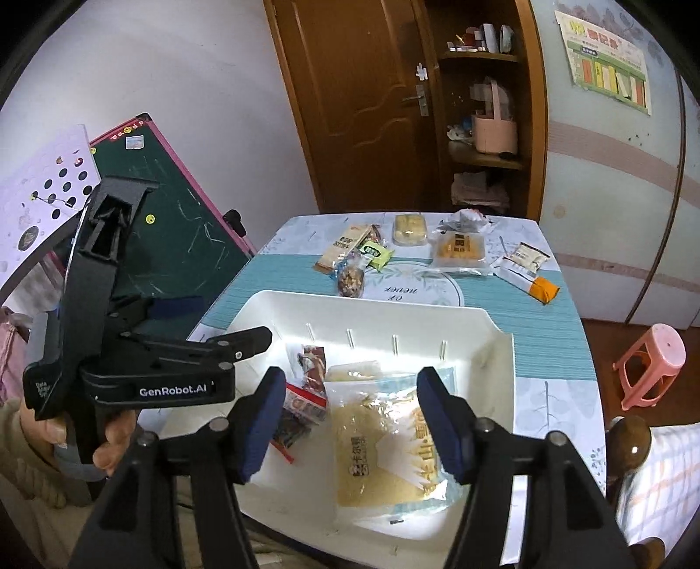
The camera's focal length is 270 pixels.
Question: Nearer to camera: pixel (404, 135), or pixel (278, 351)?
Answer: pixel (278, 351)

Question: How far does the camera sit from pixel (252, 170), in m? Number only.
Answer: 1.18

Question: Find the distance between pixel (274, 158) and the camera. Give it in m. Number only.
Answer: 1.31

